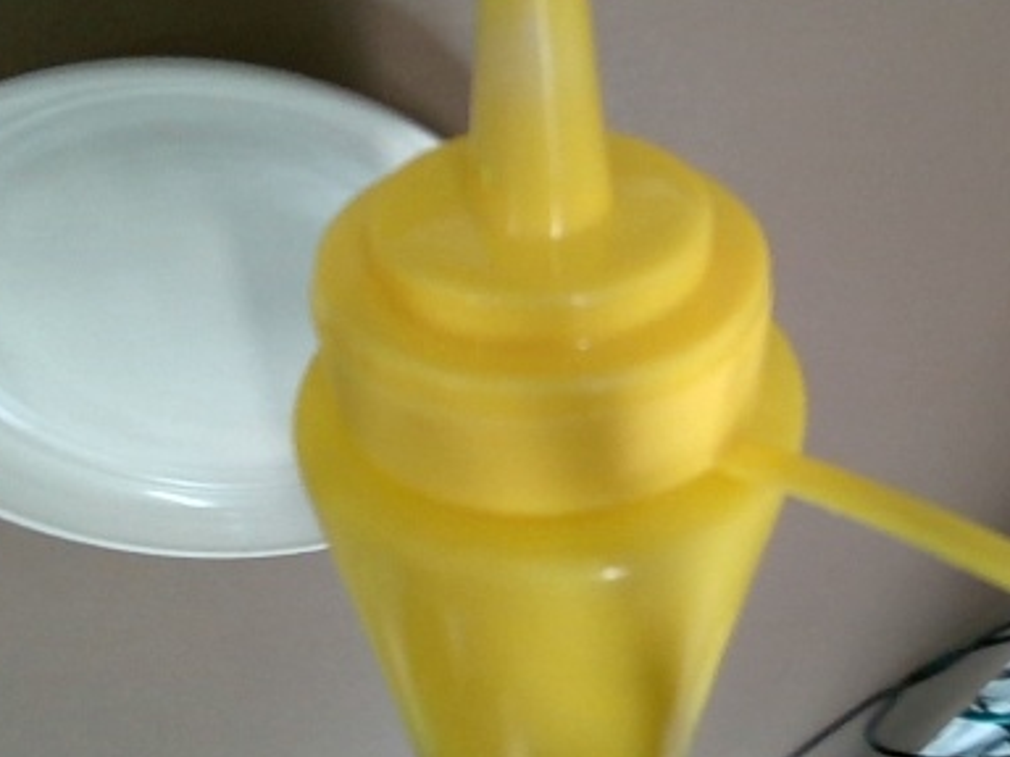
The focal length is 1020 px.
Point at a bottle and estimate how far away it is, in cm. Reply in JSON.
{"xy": [548, 340], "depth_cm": 7.4}
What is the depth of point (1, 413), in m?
0.308
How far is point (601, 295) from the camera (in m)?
0.074
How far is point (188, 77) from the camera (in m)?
0.218
